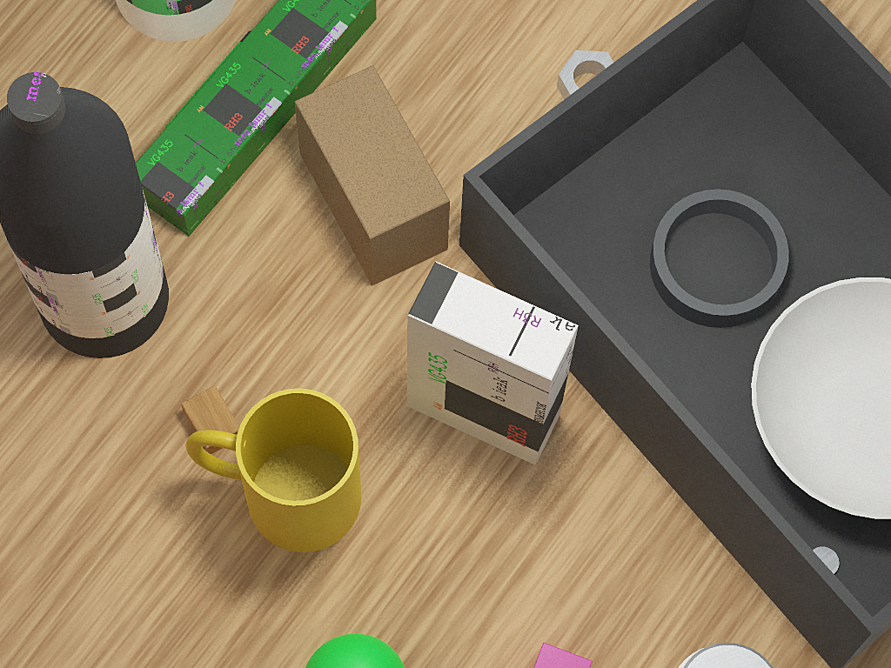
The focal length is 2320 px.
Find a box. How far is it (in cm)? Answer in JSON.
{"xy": [372, 175], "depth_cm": 150.3}
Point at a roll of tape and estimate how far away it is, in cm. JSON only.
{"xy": [737, 210], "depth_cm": 157.5}
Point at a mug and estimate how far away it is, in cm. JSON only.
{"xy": [292, 466], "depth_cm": 152.1}
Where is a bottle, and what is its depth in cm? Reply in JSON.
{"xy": [78, 218], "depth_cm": 133.0}
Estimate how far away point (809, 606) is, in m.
1.44
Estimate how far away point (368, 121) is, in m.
1.51
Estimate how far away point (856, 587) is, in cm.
150.1
